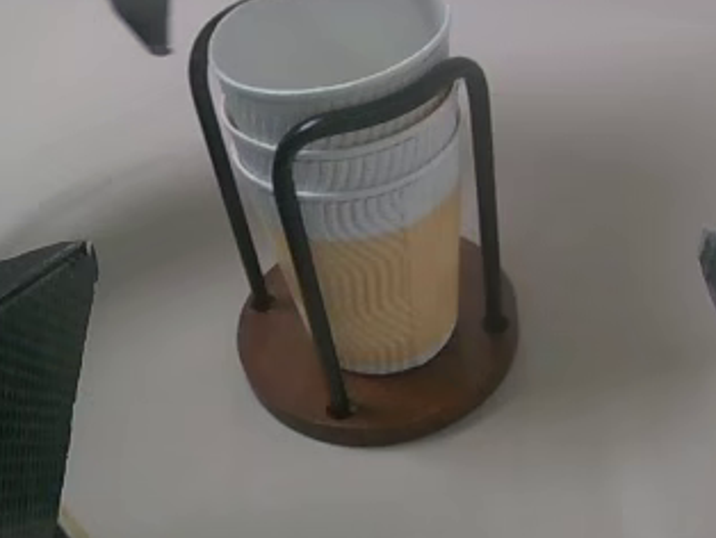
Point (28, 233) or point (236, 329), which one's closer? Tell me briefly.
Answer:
Point (236, 329) sits closer.
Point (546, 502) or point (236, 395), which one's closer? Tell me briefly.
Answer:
Point (546, 502) sits closer.
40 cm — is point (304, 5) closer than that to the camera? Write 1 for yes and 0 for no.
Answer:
1
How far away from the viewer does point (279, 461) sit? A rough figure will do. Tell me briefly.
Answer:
Its depth is about 30 cm.
